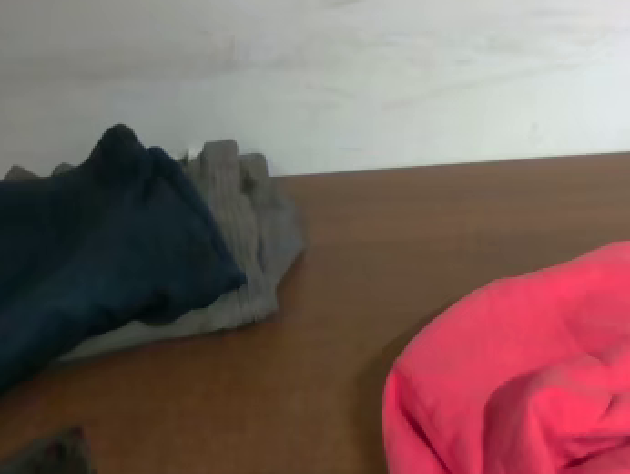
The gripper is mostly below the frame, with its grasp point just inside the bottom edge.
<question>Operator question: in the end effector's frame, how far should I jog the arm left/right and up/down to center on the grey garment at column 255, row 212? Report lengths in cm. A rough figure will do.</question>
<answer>11 centimeters left; 13 centimeters down</answer>
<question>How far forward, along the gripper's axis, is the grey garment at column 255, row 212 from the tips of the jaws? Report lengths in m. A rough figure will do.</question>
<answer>0.40 meters</answer>
